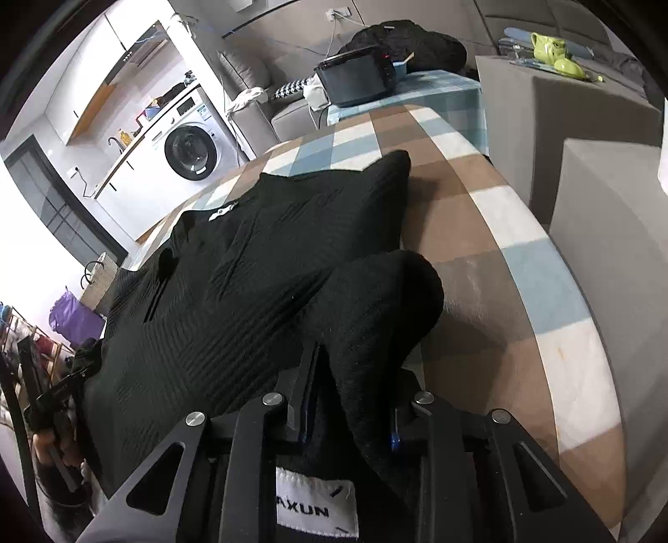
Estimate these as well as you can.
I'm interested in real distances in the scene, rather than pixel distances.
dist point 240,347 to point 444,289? 131 millimetres
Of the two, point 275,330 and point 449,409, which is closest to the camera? point 449,409
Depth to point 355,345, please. 95 millimetres
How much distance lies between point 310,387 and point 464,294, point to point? 105 millimetres
